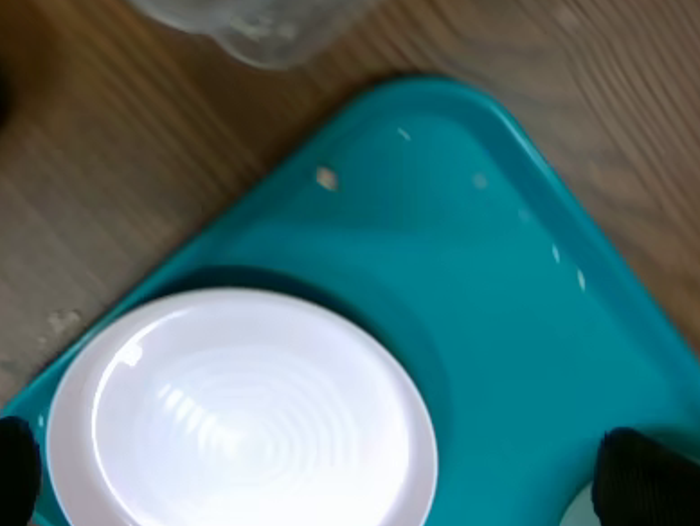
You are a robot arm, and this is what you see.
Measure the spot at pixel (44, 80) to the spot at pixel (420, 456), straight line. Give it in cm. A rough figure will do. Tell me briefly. Looks like 24 cm.
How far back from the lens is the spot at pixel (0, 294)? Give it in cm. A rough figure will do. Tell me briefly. The spot at pixel (0, 294) sits about 27 cm away.
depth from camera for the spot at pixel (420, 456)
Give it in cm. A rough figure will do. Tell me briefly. It's roughly 29 cm from the lens.
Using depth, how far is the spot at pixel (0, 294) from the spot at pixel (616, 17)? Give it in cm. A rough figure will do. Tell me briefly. Roughly 30 cm in a straight line.
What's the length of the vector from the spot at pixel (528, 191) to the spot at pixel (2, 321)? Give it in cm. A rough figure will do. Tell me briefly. approx 25 cm
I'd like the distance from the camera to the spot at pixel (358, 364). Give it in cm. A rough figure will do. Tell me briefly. Around 28 cm.
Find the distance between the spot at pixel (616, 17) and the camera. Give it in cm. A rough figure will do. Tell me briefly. Approximately 24 cm.
